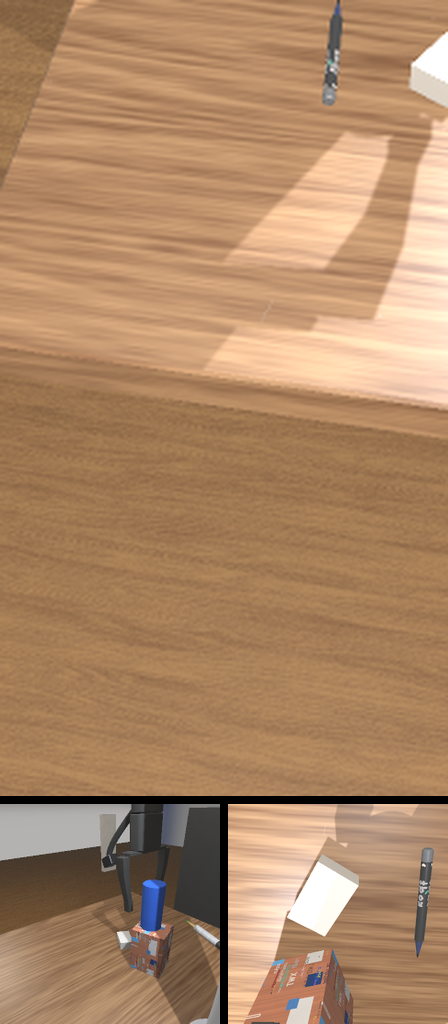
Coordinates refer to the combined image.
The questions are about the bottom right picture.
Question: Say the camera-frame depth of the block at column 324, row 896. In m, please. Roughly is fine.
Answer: Maybe 0.17 m.

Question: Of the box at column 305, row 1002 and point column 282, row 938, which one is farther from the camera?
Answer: My answer is point column 282, row 938.

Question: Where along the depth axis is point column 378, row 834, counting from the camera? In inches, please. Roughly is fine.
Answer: Close to 6 in.

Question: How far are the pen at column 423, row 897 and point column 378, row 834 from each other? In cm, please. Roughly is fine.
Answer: Close to 5 cm.

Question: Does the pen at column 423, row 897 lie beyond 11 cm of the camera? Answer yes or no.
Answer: Yes

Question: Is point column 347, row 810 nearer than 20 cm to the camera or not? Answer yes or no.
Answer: Yes

